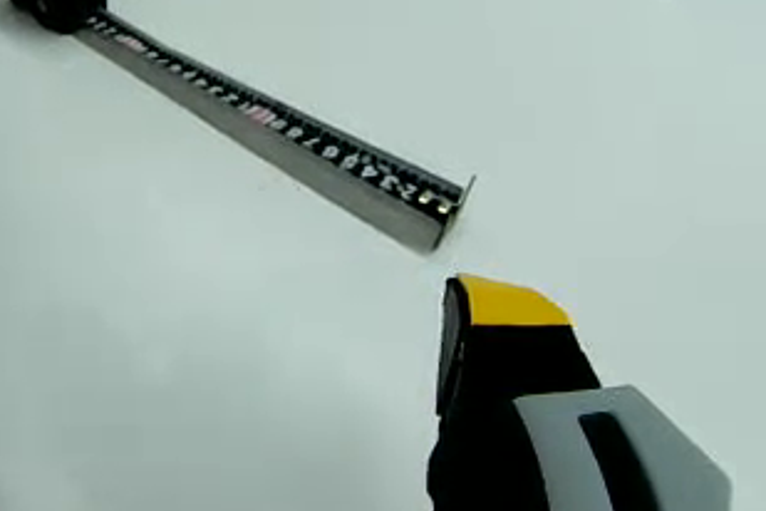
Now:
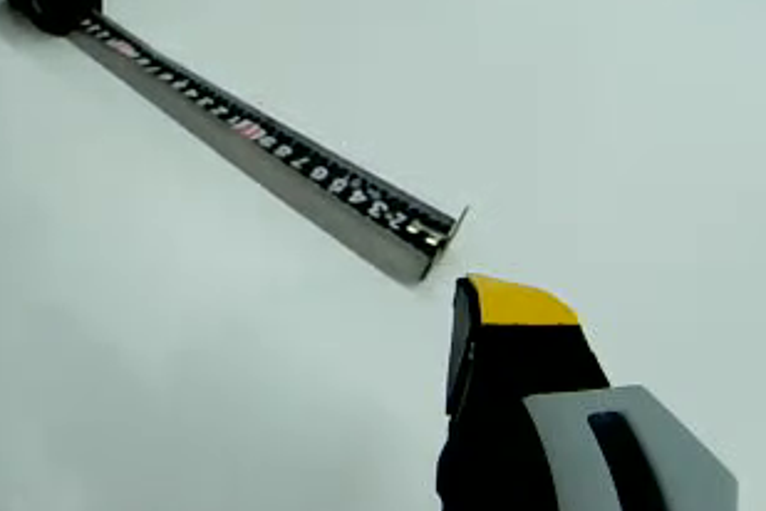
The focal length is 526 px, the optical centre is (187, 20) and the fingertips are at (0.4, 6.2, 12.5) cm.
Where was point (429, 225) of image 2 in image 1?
[440, 194]
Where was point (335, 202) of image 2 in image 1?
[348, 177]
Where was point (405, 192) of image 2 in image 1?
[414, 165]
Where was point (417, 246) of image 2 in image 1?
[430, 215]
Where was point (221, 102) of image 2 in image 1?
[231, 90]
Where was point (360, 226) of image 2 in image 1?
[373, 199]
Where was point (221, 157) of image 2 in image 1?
[233, 141]
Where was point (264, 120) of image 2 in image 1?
[273, 104]
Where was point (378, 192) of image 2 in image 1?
[388, 166]
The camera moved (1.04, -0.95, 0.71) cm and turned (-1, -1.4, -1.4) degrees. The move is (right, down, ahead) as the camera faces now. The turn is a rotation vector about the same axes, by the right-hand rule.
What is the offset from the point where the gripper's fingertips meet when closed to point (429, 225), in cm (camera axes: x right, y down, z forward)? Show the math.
In image 1: (440, 194)
Lens distortion: too large to triangulate
Depth ≈ 17.4 cm
Right of the camera ≈ 9.2 cm
Down from the camera ≈ 7.8 cm
From the fingertips = (right, down, depth) - fingertips = (9.2, 7.8, 17.4) - (0.4, 6.2, 12.5) = (8.8, 1.6, 4.9) cm
Between the fingers? no
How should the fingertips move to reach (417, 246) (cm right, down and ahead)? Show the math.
In image 1: (430, 215)
Lens distortion: too large to triangulate
Depth ≈ 16.9 cm
Right of the camera ≈ 8.5 cm
Down from the camera ≈ 8.4 cm
From the fingertips = (right, down, depth) - fingertips = (8.5, 8.4, 16.9) - (0.4, 6.2, 12.5) = (8.1, 2.2, 4.4) cm
Between the fingers? no
